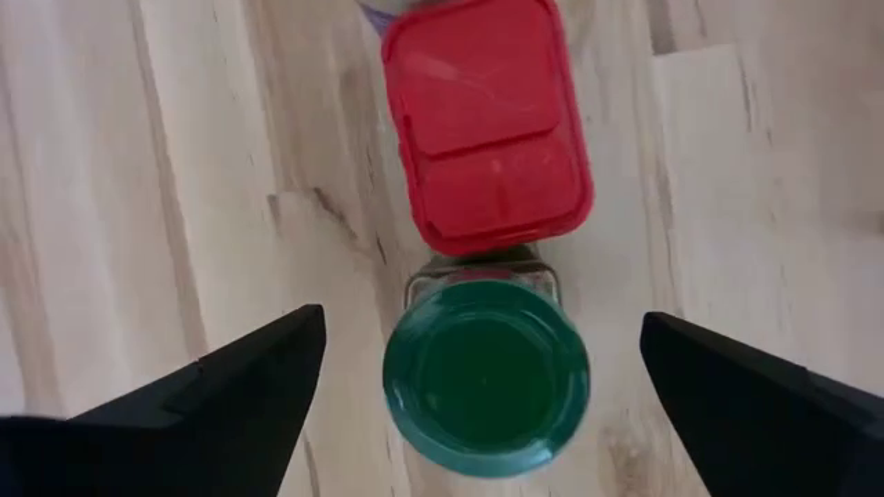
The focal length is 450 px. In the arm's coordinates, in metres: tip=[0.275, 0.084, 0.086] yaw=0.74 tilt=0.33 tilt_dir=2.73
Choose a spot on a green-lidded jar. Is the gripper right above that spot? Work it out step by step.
Green-lidded jar: pixel (486, 376)
Going straight down, the gripper lands at: (486, 329)
Error right in the picture: about 0.001 m
Error up in the picture: about -0.006 m
Picture right, in the arm's axes = (cos(yaw), sin(yaw)) = (cos(0.74), sin(0.74)) = (0.738, 0.674)
Picture up, in the arm's axes = (-sin(yaw), cos(yaw)) = (-0.674, 0.738)
Move = error right * picture right + error up * picture up = 0.001 * (0.738, 0.674) + (-0.006) * (-0.674, 0.738) = (0.005, -0.004) m
New position = tip + move = (0.275, 0.084) + (0.005, -0.004) = (0.280, 0.080) m
Length of the move = sqrt(0.005^2 + (-0.004)^2) = 0.006 m
Lined up (within 0.02 m)? 0.006 < 0.02, so yes
